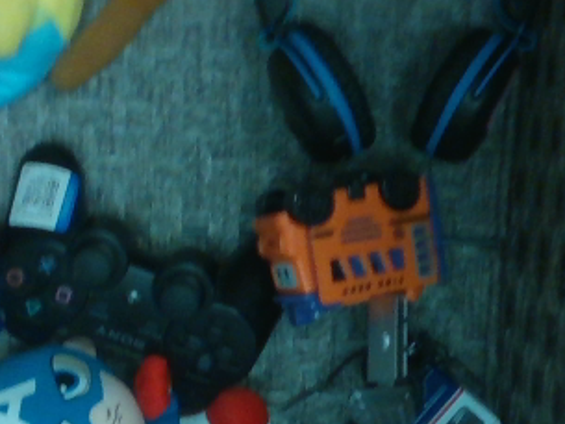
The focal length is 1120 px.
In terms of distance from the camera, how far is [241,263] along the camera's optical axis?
59.1cm

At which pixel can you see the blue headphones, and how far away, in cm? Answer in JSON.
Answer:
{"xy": [319, 91], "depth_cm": 54.3}

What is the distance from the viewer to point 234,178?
60.9cm

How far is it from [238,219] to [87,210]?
0.267 ft

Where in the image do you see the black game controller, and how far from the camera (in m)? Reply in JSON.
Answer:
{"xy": [128, 302], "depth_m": 0.580}

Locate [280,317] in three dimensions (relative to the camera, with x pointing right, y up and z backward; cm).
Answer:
(-0.1, -5.9, -62.0)

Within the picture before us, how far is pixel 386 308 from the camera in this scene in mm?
557

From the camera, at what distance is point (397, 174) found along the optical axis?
1.800ft

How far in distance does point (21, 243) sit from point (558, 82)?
0.908 feet

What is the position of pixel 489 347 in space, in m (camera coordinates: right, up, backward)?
(0.116, -0.076, -0.624)

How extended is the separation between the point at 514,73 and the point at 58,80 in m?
0.24

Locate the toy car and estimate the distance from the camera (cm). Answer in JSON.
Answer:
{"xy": [351, 249], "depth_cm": 54.3}

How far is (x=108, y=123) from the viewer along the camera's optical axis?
603 millimetres

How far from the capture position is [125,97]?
0.60 metres

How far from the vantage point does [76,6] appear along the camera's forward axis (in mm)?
569

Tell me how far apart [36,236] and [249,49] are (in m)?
0.15

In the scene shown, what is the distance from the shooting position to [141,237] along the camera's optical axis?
2.009ft
